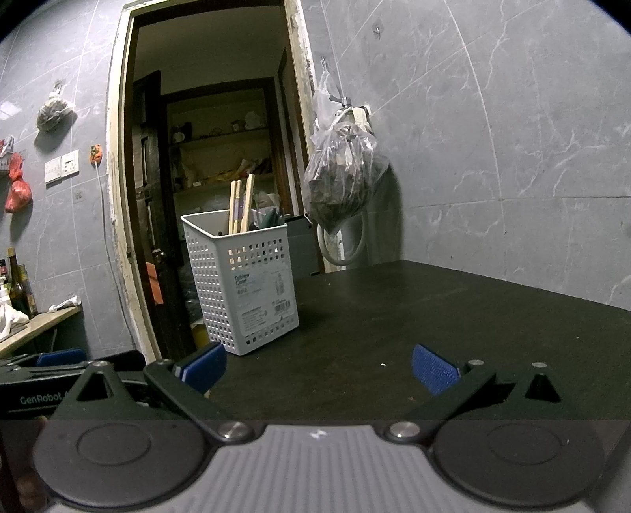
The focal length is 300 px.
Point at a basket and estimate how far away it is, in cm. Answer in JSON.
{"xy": [244, 280], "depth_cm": 32.8}
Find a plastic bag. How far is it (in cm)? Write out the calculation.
Pixel: (345, 170)
Endpoints: (309, 160), (372, 194)
Span in pixels = sqrt((372 - 309)**2 + (194 - 160)**2) = 72 px
Physical span ~ 17.9 cm
Depth = focal length * physical span / span in pixels = 300 * 17.9 / 72 = 74.6 cm
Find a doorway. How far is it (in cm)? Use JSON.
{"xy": [211, 111], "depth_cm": 197.1}
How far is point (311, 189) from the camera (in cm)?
68.9
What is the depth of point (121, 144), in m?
0.808
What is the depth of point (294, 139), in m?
1.907
